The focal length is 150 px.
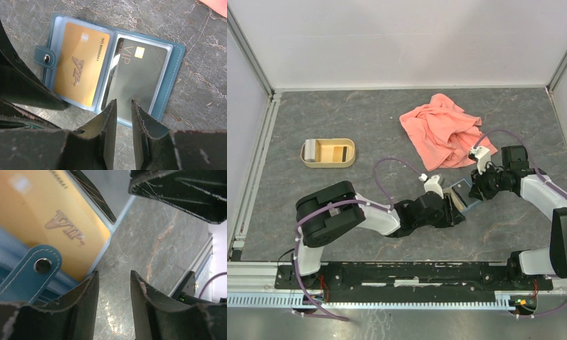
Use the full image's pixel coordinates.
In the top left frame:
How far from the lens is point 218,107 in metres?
0.149

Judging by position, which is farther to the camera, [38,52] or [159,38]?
[38,52]

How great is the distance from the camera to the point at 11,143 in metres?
0.034

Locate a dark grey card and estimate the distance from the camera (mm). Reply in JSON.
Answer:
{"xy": [139, 78], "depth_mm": 167}

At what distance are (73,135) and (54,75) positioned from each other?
0.168 metres

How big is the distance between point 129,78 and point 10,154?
144 millimetres

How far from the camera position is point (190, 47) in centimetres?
15.0

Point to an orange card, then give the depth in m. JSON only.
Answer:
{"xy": [79, 67], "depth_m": 0.178}

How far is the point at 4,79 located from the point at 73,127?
9.6cm

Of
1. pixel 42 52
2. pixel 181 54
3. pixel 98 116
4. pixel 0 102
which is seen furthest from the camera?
pixel 42 52

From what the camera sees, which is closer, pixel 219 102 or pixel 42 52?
pixel 219 102

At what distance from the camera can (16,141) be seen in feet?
0.112

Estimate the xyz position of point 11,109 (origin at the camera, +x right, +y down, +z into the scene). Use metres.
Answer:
(-0.086, 0.021, 0.136)

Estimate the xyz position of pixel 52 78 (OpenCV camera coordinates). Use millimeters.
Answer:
(-74, -9, 195)

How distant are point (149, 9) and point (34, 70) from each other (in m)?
0.168

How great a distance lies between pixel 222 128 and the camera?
150 mm

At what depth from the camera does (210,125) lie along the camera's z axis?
6.05 inches

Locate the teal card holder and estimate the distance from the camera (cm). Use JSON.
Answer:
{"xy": [174, 67], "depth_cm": 15.6}

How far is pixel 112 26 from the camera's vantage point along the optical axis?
0.172 meters

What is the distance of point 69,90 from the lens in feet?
0.618
